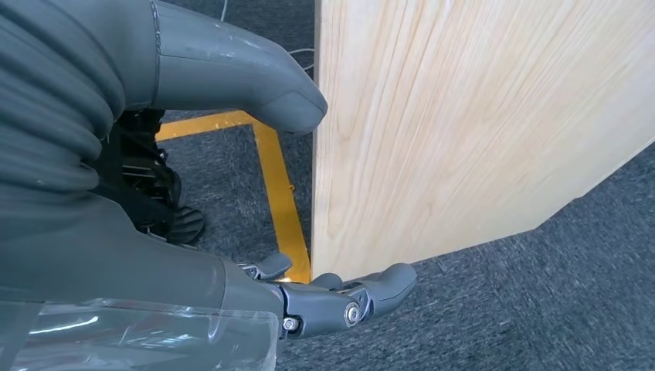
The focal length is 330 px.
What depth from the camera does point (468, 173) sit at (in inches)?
18.22

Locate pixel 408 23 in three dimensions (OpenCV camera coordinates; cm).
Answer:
(5.8, -11.8, 23.5)

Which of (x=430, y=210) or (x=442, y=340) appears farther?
(x=442, y=340)

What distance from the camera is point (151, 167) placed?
0.35 metres

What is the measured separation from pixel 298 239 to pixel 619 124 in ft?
2.02

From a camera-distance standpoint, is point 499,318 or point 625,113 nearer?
point 625,113

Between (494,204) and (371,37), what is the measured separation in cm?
47.0

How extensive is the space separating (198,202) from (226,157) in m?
0.15

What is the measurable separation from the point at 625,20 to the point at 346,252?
454 millimetres

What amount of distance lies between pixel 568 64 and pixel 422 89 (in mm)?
155

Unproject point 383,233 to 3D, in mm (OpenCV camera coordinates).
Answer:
(96, 73, 561)

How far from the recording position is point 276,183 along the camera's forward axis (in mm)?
868

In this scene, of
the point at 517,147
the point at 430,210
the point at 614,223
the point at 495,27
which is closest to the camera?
the point at 495,27

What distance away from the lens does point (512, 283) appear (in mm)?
748

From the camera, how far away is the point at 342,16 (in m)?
0.22

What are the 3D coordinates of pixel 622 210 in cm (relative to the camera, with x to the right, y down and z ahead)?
(77.5, 5.4, 86.2)

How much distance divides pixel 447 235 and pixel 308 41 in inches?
34.02

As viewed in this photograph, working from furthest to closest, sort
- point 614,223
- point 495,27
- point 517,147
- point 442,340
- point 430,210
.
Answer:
point 614,223
point 442,340
point 430,210
point 517,147
point 495,27

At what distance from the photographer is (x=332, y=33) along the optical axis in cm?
22.6

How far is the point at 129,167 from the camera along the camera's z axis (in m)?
0.33

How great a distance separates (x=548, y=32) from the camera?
0.915ft

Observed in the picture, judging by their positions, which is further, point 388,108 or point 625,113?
point 625,113

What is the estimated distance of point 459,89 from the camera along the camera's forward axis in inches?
12.15
